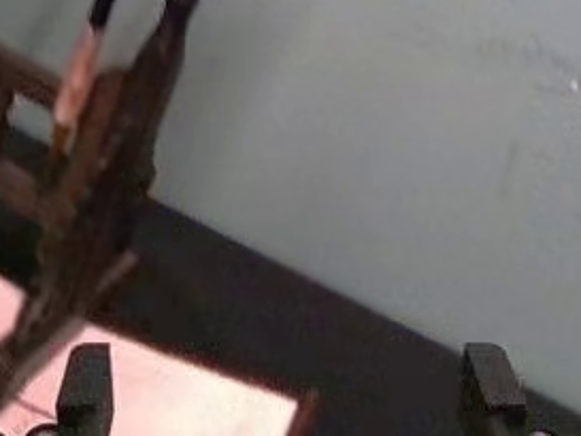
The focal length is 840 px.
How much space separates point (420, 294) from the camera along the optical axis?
1.440ft

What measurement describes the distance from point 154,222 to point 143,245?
0.024 meters

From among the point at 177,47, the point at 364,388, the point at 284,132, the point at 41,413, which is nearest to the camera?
the point at 177,47

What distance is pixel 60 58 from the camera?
0.437m

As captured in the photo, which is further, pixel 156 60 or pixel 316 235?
pixel 316 235

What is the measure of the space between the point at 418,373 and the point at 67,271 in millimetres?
188

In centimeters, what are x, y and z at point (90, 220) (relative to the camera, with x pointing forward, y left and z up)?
(29.6, 7.1, 0.0)

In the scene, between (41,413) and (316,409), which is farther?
(316,409)

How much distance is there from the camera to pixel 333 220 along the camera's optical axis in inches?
17.10

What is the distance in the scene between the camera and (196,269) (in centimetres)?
41.7

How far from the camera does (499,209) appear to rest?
41.3cm

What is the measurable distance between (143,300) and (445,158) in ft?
0.518

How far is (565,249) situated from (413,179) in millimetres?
79

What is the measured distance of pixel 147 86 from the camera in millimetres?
283

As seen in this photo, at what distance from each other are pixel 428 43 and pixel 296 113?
0.243ft

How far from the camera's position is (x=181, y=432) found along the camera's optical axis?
0.325m

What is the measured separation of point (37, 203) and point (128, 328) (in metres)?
0.074

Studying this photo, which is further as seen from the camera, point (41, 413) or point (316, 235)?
point (316, 235)

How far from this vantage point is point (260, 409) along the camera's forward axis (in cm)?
34.0

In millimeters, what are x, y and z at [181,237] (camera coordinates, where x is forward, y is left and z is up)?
(435, 56, -9)

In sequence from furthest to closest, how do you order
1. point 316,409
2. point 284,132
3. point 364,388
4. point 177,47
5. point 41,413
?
point 284,132, point 364,388, point 316,409, point 41,413, point 177,47

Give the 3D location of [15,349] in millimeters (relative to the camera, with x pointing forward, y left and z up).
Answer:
(300, 97, -46)

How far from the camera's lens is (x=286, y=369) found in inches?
15.09
